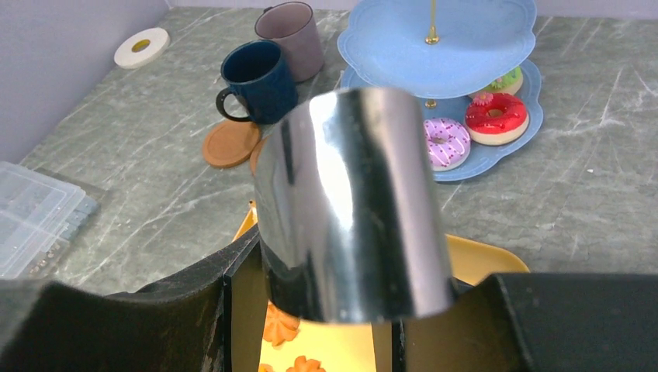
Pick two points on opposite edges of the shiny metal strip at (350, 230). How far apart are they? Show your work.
True size ≈ 5.3 cm
Edge pixels: (319, 95), (372, 323)
Size in pixels = √((372 − 319)² + (323 − 95)²) = 234 px
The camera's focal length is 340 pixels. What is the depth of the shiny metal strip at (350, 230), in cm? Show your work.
Depth = focal length × true size / size in pixels = 340 × 5.3 / 234 = 7.7 cm
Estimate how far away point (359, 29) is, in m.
0.383
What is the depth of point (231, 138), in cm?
49.4
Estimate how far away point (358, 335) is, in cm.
31.8
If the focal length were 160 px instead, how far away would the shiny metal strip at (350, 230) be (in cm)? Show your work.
Depth = focal length × true size / size in pixels = 160 × 5.3 / 234 = 3.6 cm
